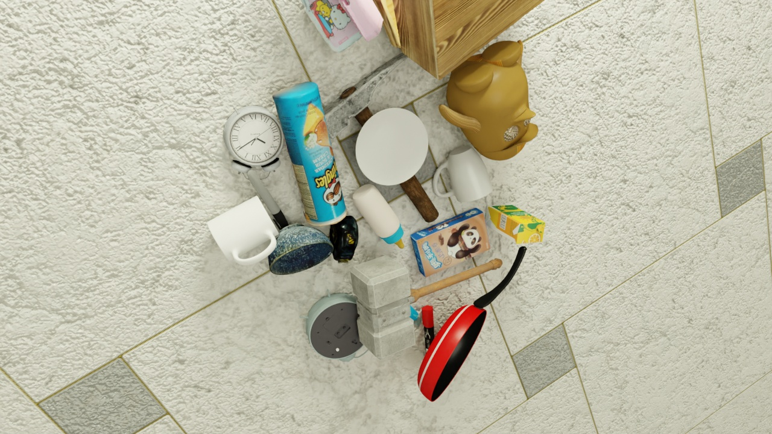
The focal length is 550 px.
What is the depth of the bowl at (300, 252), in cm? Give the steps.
Opposite edges: (270, 254), (331, 254)
Real size parallel to the image plane ~ 10.6 cm
Size in the image = 331 - 270 = 61 px
Depth = focal length * real size / size in the image = 550 * 10.6 / 61 = 95.6 cm
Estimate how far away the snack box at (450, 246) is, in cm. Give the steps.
Opposite edges: (415, 257), (486, 227)
Real size parallel to the image plane ~ 15.1 cm
Size in the image = sqrt((486 - 415)**2 + (257 - 227)**2) = 77 px
Depth = focal length * real size / size in the image = 550 * 15.1 / 77 = 107.9 cm
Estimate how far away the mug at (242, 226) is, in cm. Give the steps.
Opposite edges: (218, 247), (271, 218)
Real size parallel to the image plane ~ 9.7 cm
Size in the image = sqrt((271 - 218)**2 + (247 - 218)**2) = 60 px
Depth = focal length * real size / size in the image = 550 * 9.7 / 60 = 88.9 cm
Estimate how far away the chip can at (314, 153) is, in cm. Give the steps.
Opposite edges: (296, 84), (330, 224)
Real size parallel to the image plane ~ 23.4 cm
Size in the image = sqrt((330 - 296)**2 + (224 - 84)**2) = 144 px
Depth = focal length * real size / size in the image = 550 * 23.4 / 144 = 89.4 cm
